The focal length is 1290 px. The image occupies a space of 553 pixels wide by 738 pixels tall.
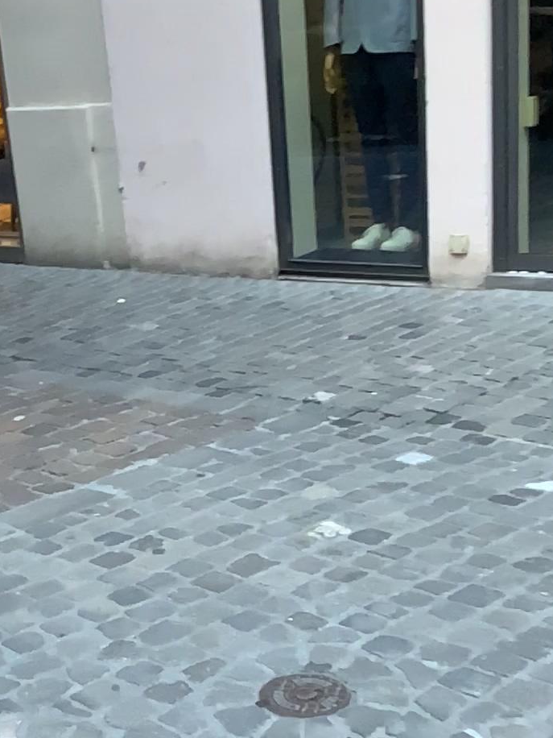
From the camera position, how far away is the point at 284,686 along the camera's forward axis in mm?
2420

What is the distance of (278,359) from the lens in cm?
491

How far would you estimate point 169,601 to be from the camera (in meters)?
2.82

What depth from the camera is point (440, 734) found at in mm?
2218

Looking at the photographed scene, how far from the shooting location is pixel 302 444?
3871 millimetres

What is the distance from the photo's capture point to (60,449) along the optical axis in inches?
155

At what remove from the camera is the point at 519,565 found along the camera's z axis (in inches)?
114

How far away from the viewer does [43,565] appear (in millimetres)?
3063

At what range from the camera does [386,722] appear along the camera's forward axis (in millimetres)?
2268
